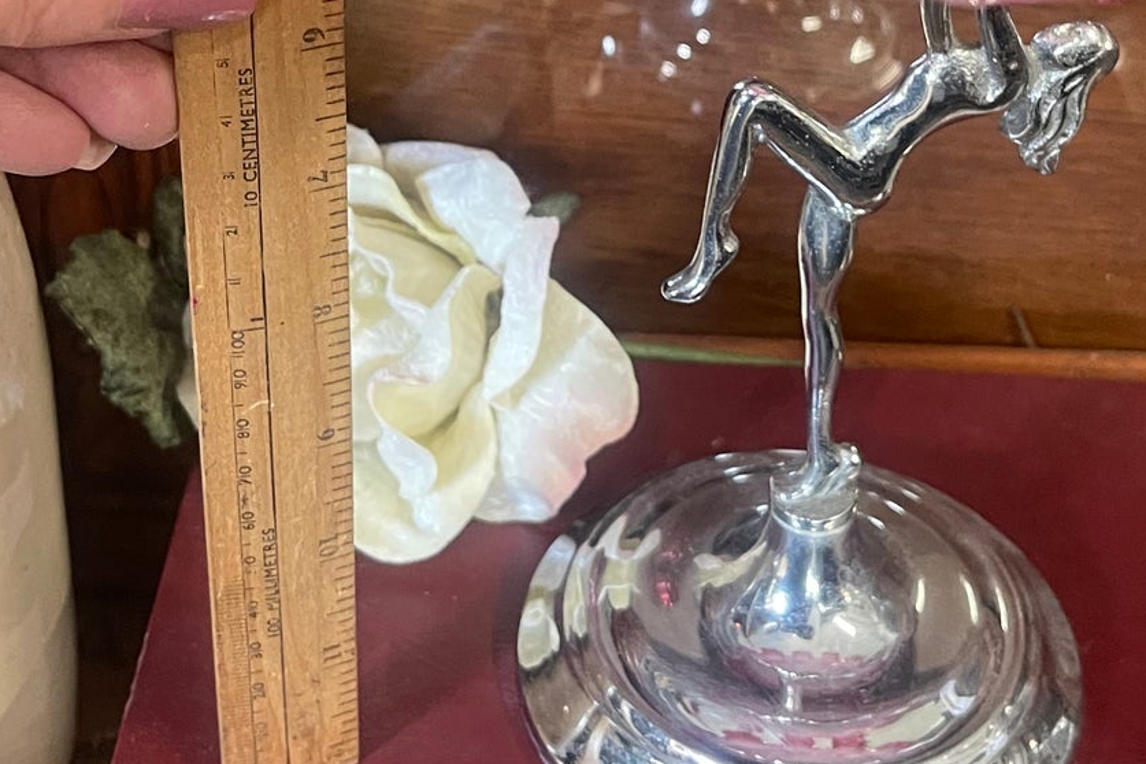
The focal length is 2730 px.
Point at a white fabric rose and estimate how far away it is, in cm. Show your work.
Location: (462, 353)
Edges: (436, 148), (488, 518)
Span in the image = sqrt((488 - 436)^2 + (518 - 148)^2) = 374 px
Physical span ≈ 7.3 cm
Depth = focal length * physical span / span in the image = 2730 * 7.3 / 374 = 53.3 cm
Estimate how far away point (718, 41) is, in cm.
56.7
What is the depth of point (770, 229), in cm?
59.2
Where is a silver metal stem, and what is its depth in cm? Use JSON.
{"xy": [820, 570], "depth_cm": 50.0}
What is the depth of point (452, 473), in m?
0.53
